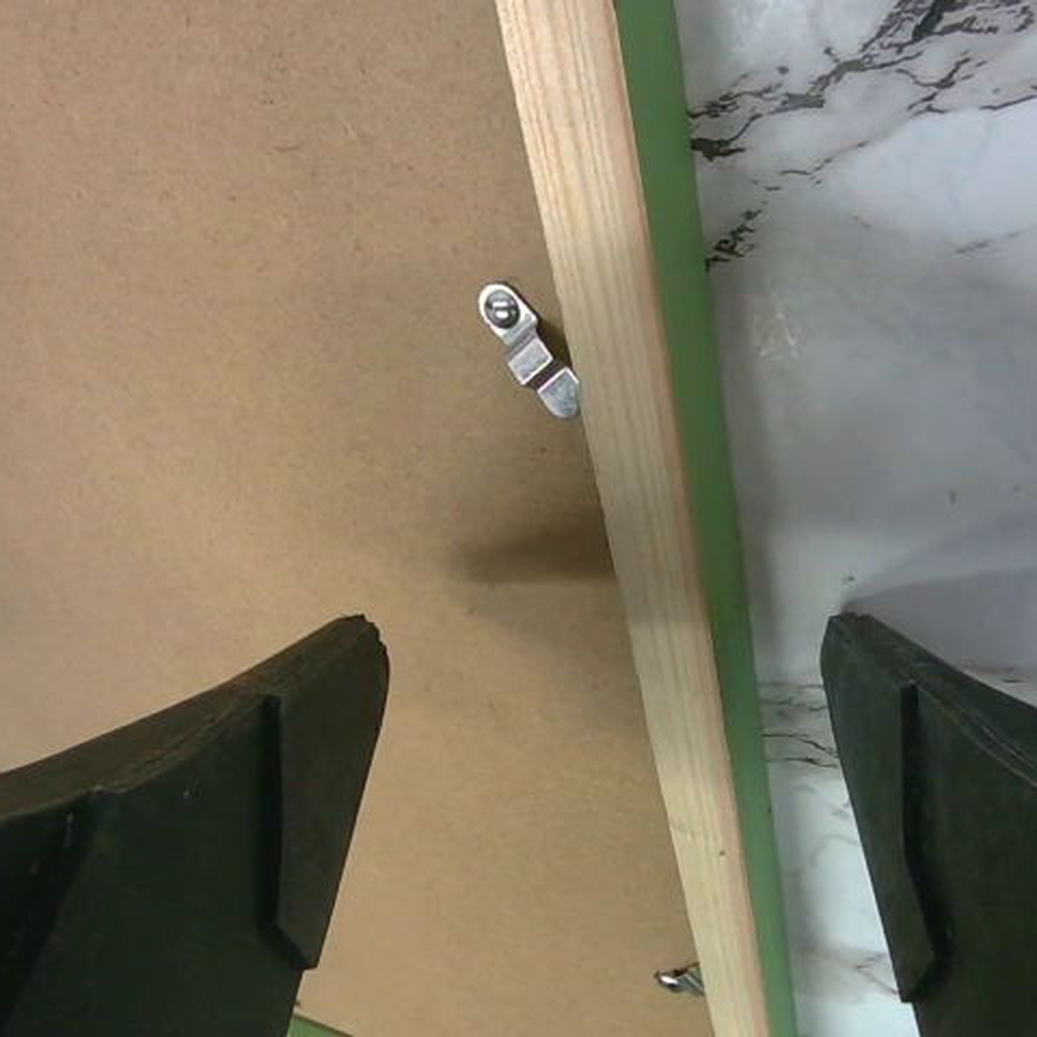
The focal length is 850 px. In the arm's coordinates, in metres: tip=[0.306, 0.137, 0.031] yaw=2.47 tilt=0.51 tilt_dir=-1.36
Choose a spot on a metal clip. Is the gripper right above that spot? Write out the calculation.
Metal clip: at (510, 318)
Spot straight below the gripper: (629, 599)
Offset right in the picture ≈ -0.019 m
Offset up in the picture ≈ 0.051 m
Picture right, in the arm's axes = (cos(yaw), sin(yaw)) = (cos(2.47), sin(2.47)) = (-0.783, 0.622)
Picture up, in the arm's axes = (-sin(yaw), cos(yaw)) = (-0.622, -0.783)
Move = offset right × picture right + offset up × picture up = -0.019 × (-0.783, 0.622) + 0.051 × (-0.622, -0.783) = (-0.017, -0.052) m
New position = tip + move = (0.306, 0.137) + (-0.017, -0.052) = (0.289, 0.085) m
Distance to move = √((-0.017)² + (-0.052)²) = 0.055 m
Lined up (within 0.02 m)? 0.055 ≥ 0.02, so no
